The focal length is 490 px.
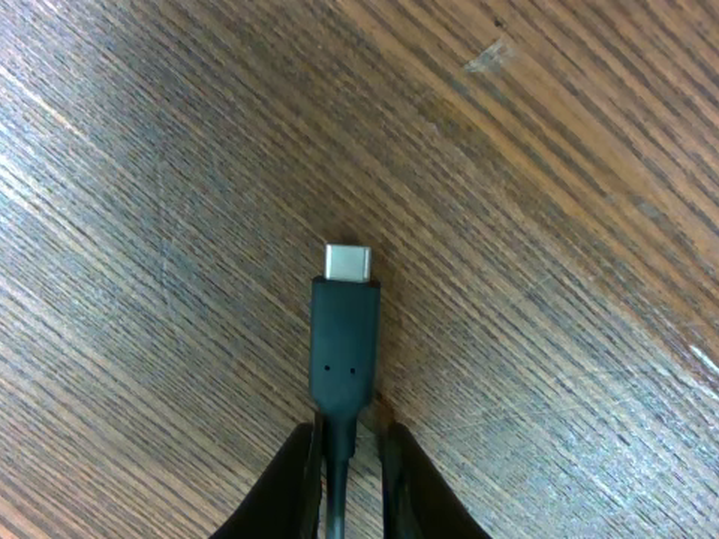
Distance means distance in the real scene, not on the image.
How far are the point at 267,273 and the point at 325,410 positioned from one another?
0.091 ft

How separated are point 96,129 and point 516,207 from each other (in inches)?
3.00

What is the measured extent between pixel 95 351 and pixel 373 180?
0.065 m

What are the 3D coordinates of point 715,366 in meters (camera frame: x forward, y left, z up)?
(0.090, -0.065, -0.018)

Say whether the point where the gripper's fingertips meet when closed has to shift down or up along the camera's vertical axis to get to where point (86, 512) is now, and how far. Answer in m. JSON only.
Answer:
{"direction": "down", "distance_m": 0.019}

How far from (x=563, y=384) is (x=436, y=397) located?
0.079 ft

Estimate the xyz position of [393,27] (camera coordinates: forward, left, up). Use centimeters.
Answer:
(8.0, -0.6, 4.0)

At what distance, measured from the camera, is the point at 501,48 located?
8.0 cm

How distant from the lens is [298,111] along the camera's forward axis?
0.084 m

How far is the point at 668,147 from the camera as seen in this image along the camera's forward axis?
8.2 cm

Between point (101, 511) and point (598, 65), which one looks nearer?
point (598, 65)

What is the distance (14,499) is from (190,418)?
0.047m

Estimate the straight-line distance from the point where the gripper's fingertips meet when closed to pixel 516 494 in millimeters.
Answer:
35

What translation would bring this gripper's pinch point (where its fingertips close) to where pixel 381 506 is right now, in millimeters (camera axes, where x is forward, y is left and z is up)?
(5, -6, -14)

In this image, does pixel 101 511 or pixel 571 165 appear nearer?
pixel 571 165

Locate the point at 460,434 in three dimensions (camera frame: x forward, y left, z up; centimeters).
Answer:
(9.6, -2.0, -3.2)

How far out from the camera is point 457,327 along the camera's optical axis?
91 mm

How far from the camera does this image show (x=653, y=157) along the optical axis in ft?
0.272

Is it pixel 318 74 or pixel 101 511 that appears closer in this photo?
pixel 318 74

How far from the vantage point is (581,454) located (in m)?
0.095

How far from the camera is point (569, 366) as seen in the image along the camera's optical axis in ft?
0.299

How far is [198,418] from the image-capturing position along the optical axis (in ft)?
0.321

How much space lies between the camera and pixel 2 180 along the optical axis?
8.9 cm

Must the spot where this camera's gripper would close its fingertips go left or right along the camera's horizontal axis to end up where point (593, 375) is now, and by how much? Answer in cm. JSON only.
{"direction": "right", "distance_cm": 4.6}
